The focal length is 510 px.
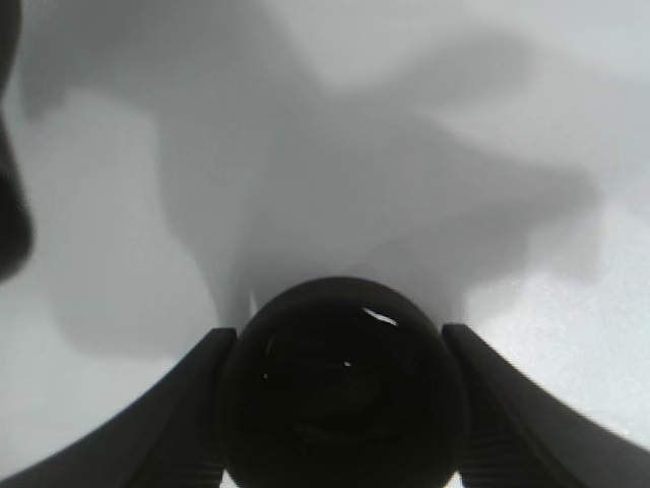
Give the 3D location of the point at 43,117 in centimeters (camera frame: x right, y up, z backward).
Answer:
(-6.9, 2.7, -12.5)

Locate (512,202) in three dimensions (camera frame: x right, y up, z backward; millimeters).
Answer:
(46, 6, -125)

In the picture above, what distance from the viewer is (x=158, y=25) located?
0.390 ft

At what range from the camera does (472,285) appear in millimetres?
131

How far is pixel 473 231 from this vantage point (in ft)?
0.417

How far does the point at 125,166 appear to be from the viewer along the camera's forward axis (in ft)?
0.416

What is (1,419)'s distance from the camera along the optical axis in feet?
0.474

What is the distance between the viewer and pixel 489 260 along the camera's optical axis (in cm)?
12.9

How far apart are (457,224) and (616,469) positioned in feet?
0.231

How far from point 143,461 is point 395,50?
9.5 centimetres

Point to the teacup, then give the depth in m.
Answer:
(340, 390), 0.123 m

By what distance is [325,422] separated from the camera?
123 mm

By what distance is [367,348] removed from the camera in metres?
0.123

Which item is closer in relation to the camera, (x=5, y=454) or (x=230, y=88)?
(x=230, y=88)

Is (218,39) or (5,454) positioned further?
(5,454)

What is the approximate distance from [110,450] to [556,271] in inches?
4.22

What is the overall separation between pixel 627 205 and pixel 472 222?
36 mm
